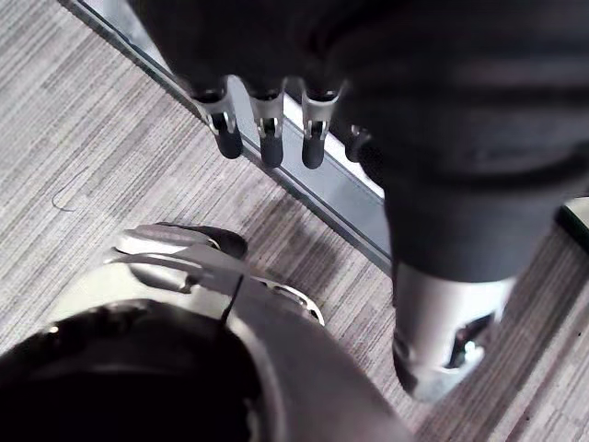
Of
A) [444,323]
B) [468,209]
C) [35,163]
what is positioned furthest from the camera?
[35,163]

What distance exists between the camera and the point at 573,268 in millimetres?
677

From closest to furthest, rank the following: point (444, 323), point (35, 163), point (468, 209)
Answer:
point (468, 209), point (444, 323), point (35, 163)

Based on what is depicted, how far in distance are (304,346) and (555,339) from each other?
80.0cm

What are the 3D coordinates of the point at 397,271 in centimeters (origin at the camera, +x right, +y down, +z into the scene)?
(2.9, 1.3, 8.4)

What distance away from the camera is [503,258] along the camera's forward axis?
2.65 inches

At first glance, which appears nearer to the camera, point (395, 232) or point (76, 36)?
point (395, 232)

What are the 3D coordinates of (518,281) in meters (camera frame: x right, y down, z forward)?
(0.504, 0.123, 0.651)

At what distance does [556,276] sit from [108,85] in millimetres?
1061

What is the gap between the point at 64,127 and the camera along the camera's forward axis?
20.29 inches

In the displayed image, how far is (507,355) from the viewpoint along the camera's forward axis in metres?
0.635

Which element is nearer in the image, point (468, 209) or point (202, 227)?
point (468, 209)

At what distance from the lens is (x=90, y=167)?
521 mm

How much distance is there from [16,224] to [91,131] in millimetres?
215

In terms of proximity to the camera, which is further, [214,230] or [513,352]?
[513,352]

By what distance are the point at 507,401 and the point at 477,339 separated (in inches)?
30.27

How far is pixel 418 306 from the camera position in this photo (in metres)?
0.083

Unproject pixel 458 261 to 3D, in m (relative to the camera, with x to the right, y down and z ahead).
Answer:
(0.039, 0.008, 0.069)

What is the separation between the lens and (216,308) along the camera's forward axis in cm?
19.1

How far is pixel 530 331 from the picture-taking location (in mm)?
649

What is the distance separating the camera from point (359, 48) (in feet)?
0.178

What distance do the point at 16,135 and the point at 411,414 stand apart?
3.111 feet

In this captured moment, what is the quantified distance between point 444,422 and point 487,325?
0.696 metres
